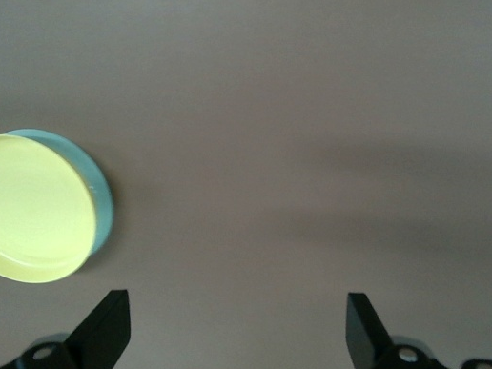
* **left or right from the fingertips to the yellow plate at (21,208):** left
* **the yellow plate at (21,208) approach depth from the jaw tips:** 28.8 cm
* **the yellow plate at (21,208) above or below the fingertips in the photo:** above
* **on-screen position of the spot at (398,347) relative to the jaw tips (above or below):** below
